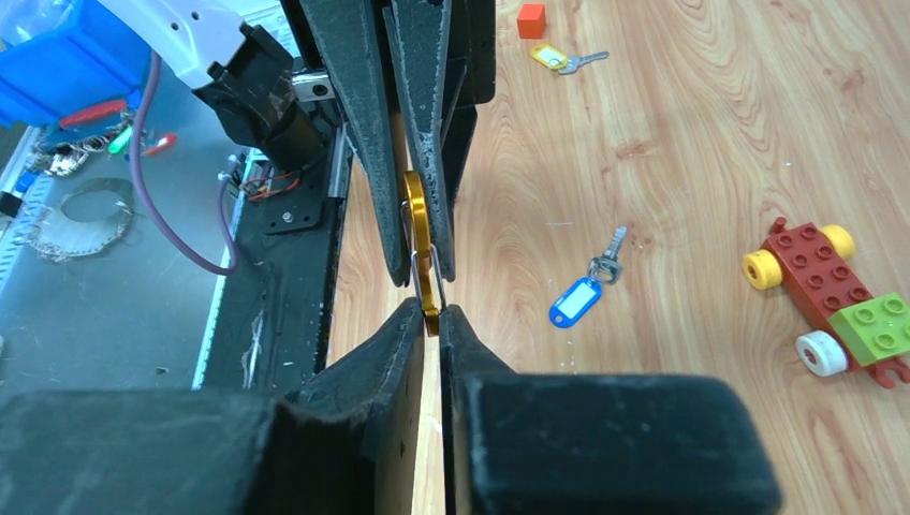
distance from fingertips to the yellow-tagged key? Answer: 17 inches
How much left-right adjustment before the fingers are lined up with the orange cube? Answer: right by 4 inches
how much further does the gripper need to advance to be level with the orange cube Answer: 17 inches
